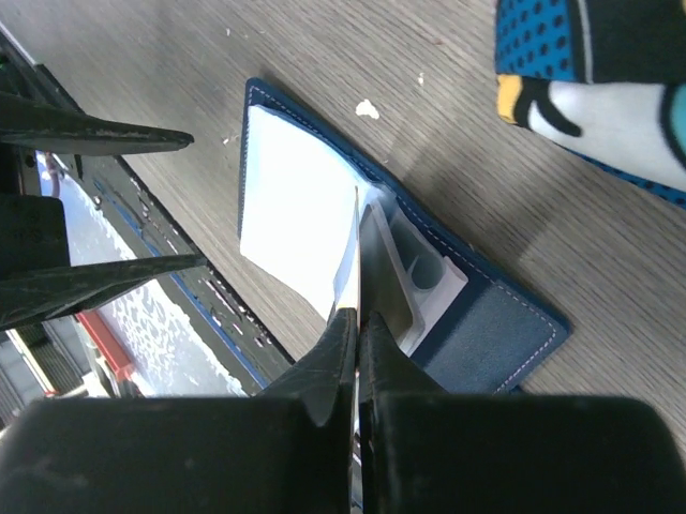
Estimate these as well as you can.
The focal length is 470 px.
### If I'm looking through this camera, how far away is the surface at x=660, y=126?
around 65 millimeters

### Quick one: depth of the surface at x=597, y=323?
around 137 millimeters

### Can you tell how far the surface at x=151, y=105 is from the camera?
around 292 millimeters

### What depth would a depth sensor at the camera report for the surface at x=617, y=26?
around 73 millimeters

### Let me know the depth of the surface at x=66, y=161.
around 463 millimeters

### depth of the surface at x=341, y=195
around 186 millimeters

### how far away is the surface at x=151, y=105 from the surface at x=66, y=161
around 228 millimeters

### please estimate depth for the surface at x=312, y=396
around 79 millimeters

